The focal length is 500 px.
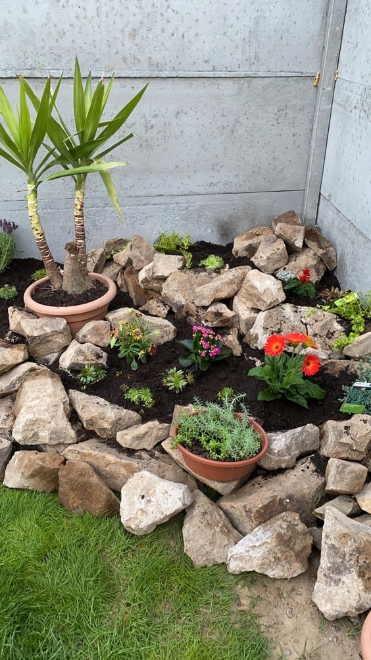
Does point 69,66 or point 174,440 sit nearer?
point 174,440

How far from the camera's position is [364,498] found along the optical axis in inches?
97.5

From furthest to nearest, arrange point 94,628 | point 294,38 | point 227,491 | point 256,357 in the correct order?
point 294,38 → point 256,357 → point 227,491 → point 94,628

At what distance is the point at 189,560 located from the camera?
8.04 ft

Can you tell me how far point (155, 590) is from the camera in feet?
7.63

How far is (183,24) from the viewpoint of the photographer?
3902 millimetres

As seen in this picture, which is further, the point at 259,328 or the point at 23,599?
the point at 259,328

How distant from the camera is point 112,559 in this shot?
97.3 inches

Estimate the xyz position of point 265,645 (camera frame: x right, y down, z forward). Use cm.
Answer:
(34, 134, 213)

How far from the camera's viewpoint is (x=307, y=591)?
7.57ft

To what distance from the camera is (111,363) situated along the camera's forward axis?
3365 mm

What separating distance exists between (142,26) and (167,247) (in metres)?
1.74

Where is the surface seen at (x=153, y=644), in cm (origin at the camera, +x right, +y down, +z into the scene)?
(-14, 133, 212)

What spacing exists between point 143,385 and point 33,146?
1.68m

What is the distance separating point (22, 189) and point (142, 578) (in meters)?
3.34

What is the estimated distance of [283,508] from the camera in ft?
8.33

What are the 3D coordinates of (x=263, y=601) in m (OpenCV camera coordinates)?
(0.36, 1.24, 2.29)

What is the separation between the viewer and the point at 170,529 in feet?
8.52

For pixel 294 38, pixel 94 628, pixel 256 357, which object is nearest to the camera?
pixel 94 628

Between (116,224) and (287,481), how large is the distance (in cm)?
286

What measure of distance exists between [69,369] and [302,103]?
118 inches

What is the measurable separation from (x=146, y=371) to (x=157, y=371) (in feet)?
0.24
